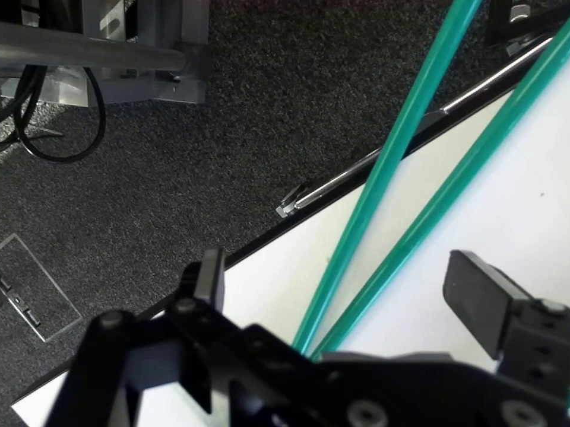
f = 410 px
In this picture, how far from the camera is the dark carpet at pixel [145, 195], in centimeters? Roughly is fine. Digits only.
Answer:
105
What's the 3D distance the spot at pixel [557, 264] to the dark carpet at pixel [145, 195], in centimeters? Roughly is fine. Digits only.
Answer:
99
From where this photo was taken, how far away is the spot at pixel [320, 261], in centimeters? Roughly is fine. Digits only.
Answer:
21
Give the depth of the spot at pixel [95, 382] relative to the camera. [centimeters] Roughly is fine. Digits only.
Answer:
8
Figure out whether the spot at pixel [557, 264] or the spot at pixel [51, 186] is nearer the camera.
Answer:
spot at pixel [557, 264]
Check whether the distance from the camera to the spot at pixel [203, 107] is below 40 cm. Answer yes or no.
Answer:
no
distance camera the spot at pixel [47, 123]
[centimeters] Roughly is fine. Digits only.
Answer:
103
